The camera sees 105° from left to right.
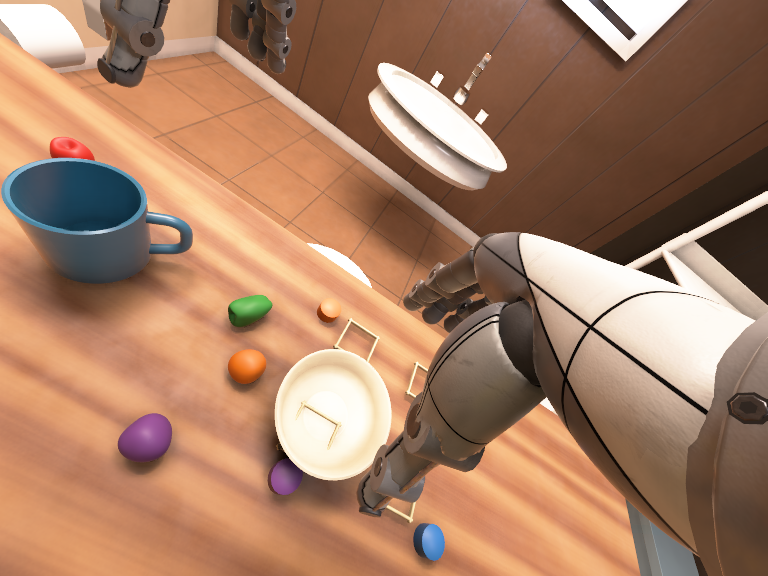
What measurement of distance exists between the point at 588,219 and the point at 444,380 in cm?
223.2

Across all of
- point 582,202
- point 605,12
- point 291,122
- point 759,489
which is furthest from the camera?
point 291,122

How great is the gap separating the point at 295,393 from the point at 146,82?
2.027 m

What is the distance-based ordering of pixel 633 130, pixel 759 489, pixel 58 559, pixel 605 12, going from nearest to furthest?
pixel 759 489 → pixel 58 559 → pixel 605 12 → pixel 633 130

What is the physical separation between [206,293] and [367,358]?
0.658ft

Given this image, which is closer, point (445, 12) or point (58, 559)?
point (58, 559)

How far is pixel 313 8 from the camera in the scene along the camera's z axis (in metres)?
1.620

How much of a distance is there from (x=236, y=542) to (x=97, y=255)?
0.870ft

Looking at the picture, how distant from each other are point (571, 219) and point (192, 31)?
2.569 metres

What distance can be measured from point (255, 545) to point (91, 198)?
0.351m

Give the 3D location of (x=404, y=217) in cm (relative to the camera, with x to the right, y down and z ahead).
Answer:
(14.0, -48.3, 201.2)

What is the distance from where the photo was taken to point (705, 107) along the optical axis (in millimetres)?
1371

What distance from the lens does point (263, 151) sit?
167.2cm

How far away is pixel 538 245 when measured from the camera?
9.7 centimetres

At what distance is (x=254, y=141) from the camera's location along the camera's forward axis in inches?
66.08

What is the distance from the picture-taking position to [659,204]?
5.520 feet

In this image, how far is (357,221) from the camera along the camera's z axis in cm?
175.3

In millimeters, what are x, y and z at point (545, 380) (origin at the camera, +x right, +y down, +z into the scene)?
(37, 21, 67)

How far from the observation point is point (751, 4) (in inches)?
45.20

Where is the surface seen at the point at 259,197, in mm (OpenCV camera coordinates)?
(-629, -457, 1484)

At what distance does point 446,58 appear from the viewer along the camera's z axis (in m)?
1.570

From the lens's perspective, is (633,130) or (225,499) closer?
(225,499)

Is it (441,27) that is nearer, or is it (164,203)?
(164,203)
